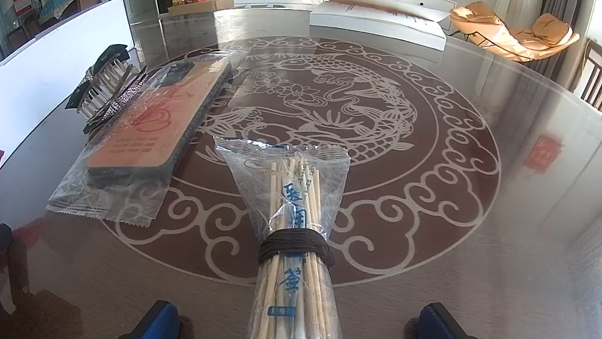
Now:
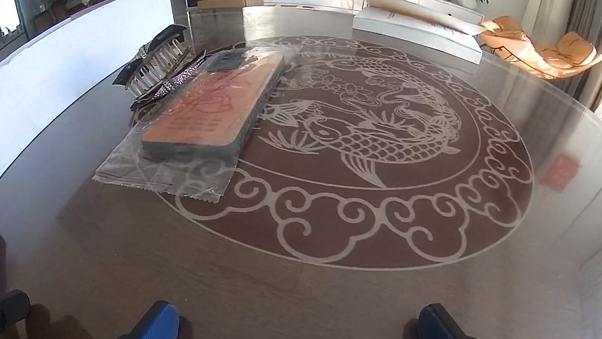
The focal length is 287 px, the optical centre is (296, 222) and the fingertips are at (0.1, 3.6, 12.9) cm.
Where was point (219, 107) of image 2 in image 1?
[158, 124]
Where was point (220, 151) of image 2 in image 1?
[154, 171]
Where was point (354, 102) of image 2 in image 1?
[298, 104]
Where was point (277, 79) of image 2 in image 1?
[220, 88]
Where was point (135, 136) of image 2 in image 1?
[82, 161]
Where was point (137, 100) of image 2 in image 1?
[89, 122]
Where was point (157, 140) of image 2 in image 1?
[99, 165]
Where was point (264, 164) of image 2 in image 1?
[198, 181]
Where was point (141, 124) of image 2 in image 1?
[89, 149]
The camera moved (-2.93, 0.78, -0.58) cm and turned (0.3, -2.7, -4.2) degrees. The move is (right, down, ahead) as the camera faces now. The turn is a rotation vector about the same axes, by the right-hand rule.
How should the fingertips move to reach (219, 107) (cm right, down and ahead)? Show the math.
Match in image 1: (158, 124)
Lens distortion: too large to triangulate
Depth ≈ 19.0 cm
Right of the camera ≈ -5.6 cm
Down from the camera ≈ -8.3 cm
Offset = (right, down, depth) - fingertips = (-5.6, -8.3, 19.0) - (0.1, 3.6, 12.9) = (-5.7, -11.9, 6.1) cm
Between the fingers? no
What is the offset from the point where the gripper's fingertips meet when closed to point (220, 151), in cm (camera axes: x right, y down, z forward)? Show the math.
Match in image 1: (154, 171)
Lens distortion: too large to triangulate
Depth ≈ 16.6 cm
Right of the camera ≈ -4.6 cm
Down from the camera ≈ -4.3 cm
Offset = (right, down, depth) - fingertips = (-4.6, -4.3, 16.6) - (0.1, 3.6, 12.9) = (-4.7, -7.9, 3.7) cm
Between the fingers? no
